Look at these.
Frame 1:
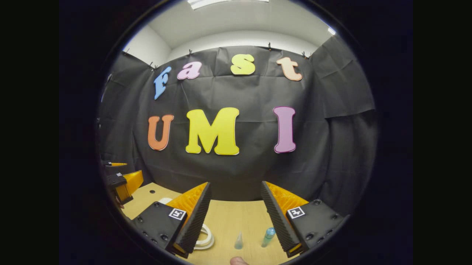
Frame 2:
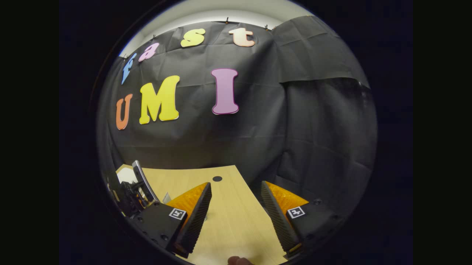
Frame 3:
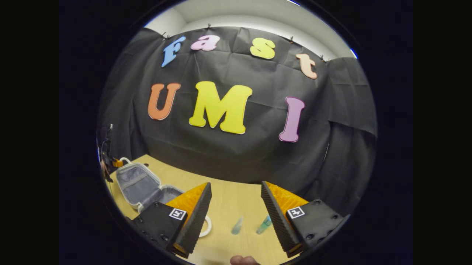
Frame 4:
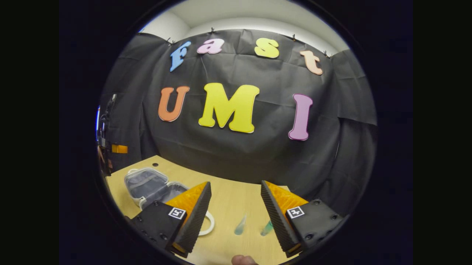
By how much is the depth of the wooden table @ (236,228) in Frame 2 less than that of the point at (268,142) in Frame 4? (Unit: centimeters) 41.1
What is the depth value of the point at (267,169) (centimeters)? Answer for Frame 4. 78.5
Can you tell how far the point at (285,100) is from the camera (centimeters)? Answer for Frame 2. 83.3
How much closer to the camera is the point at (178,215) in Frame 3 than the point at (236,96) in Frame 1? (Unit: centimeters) 73.0
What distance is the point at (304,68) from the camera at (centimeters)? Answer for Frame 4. 62.1
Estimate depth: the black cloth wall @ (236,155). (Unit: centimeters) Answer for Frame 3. 79.7
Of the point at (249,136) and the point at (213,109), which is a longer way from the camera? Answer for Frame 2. point at (249,136)
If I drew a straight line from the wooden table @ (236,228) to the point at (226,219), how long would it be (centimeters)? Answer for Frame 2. 6.0
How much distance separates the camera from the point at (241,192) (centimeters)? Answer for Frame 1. 79.8
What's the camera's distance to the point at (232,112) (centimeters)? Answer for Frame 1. 78.8
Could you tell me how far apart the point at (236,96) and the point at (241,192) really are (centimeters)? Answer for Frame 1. 76.7
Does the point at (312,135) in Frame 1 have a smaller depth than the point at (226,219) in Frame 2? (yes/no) no
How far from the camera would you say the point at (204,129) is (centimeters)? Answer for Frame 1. 80.5
